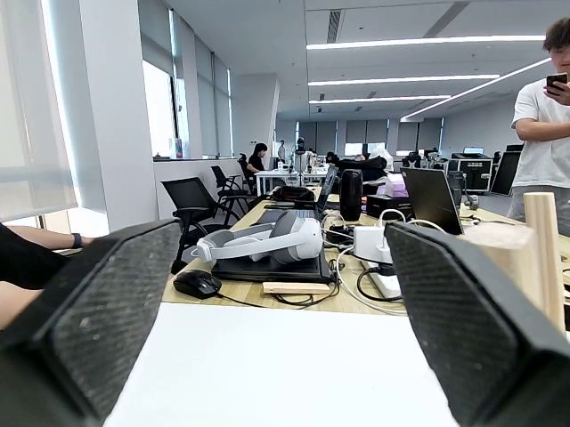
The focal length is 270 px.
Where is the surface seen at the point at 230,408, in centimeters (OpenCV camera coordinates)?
(-5.9, 20.5, 29.7)

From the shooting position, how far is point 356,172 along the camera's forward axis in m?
1.104

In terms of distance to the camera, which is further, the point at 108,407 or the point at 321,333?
the point at 321,333

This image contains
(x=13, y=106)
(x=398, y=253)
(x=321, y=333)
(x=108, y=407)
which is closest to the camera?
(x=108, y=407)

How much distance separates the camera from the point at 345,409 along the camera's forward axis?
0.293 metres

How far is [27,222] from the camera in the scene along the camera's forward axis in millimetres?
1138

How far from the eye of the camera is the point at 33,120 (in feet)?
3.638

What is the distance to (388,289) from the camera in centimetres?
51.6

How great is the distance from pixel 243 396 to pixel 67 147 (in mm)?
1378

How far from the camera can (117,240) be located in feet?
0.225

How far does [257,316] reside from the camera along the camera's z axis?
47.4 cm

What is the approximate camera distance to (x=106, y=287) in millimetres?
60

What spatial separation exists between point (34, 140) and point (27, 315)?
4.959 ft

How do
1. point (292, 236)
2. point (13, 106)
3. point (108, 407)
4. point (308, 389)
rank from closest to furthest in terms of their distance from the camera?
point (108, 407) < point (308, 389) < point (292, 236) < point (13, 106)

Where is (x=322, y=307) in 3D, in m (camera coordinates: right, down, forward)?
(0.072, 0.157, 0.499)

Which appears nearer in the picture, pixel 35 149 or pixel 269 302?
pixel 269 302

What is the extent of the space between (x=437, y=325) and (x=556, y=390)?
2.6cm

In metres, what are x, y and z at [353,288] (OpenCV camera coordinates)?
(0.145, 0.139, 0.567)

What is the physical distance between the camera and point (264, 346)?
0.395 meters

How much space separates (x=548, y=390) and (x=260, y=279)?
0.572 m

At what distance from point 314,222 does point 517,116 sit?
1410 millimetres

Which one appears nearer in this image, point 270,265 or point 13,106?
point 270,265

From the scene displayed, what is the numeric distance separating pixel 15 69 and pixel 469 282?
1609 millimetres
